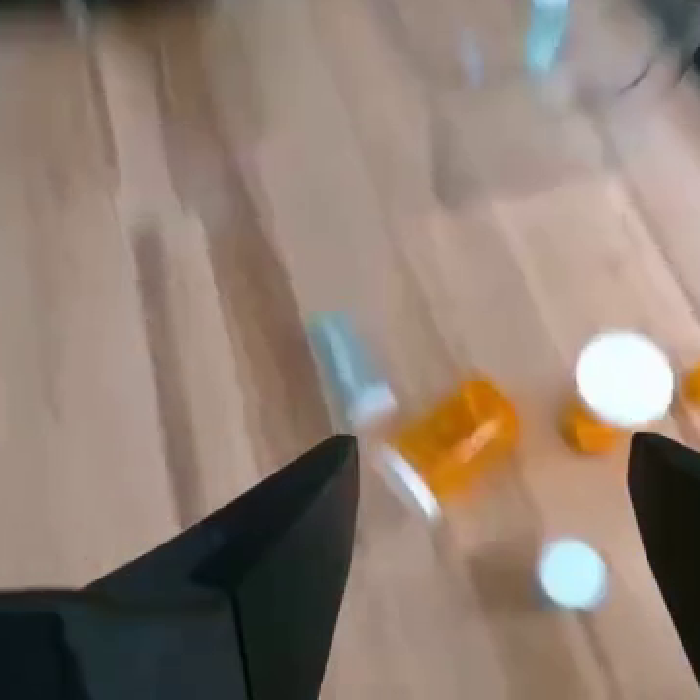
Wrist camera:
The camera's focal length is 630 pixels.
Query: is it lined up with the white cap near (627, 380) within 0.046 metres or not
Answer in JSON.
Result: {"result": false}
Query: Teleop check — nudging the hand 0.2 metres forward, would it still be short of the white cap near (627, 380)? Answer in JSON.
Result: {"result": false}
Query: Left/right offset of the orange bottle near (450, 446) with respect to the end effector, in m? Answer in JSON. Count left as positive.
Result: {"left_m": 0.007}
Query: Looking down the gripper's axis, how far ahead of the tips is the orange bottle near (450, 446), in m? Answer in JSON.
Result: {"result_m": 0.178}
